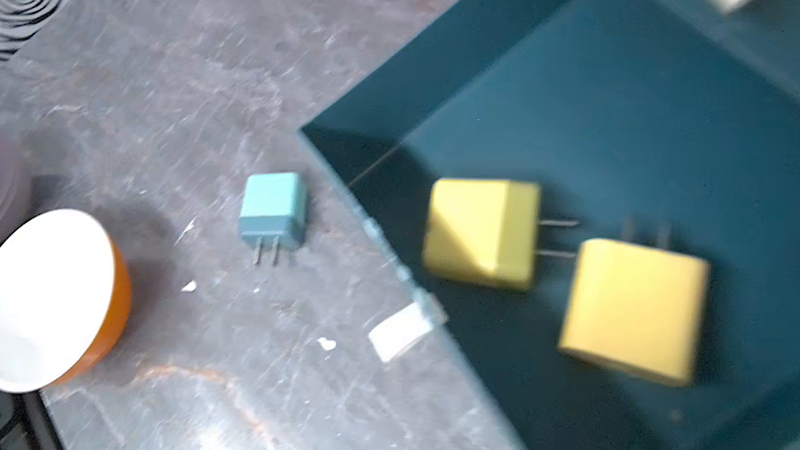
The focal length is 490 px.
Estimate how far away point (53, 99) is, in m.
0.487
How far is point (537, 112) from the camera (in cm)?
24.3
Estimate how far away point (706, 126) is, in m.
0.215
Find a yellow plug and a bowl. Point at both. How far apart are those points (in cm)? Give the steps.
Yellow plug: pixel (632, 324), depth ≈ 17.9 cm
Bowl: pixel (52, 300), depth ≈ 37.2 cm
Gap across the image ≈ 32.4 cm
Depth gap = 37.2 - 17.9 = 19.3 cm
Distance = sqrt(gap across the image^2 + depth gap^2) = sqrt(32.4^2 + 19.3^2) = 37.7 cm
